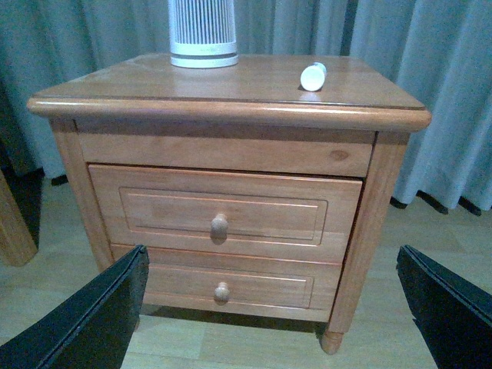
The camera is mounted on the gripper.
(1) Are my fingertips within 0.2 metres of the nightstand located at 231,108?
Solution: no
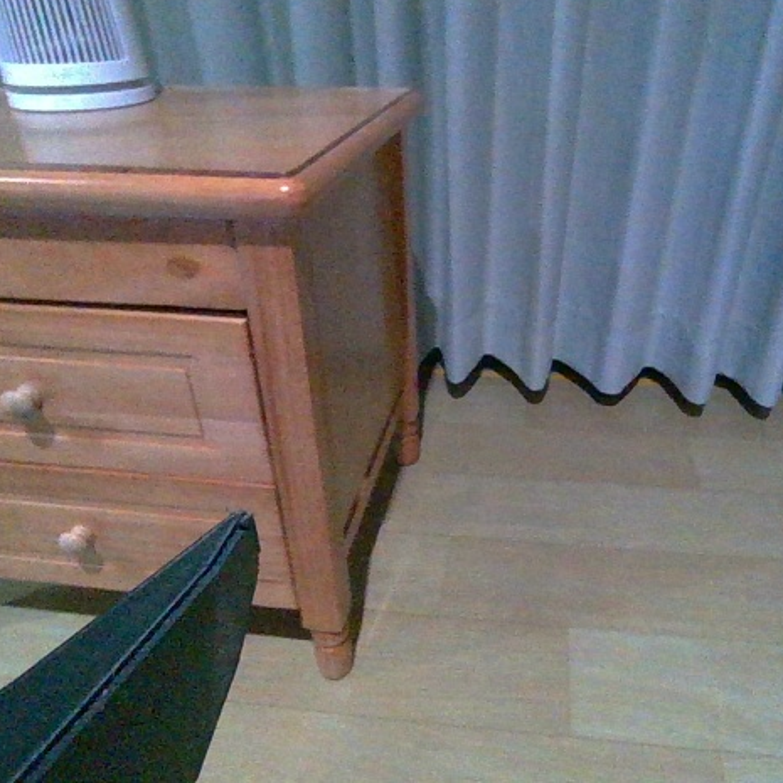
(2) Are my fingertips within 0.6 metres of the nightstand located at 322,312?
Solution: yes
